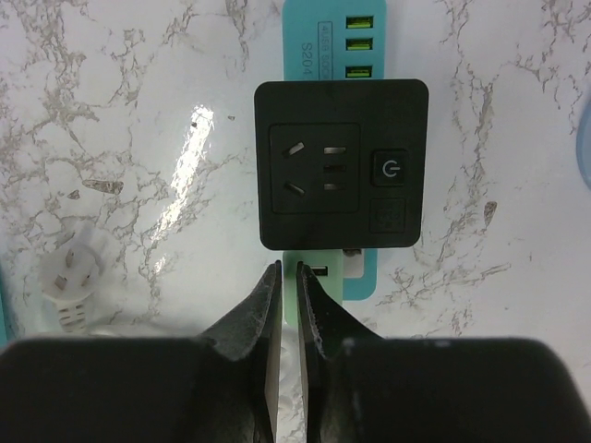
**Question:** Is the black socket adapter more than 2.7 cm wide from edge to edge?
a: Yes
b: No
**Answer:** a

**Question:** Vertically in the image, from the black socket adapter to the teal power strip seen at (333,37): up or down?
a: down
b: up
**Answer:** b

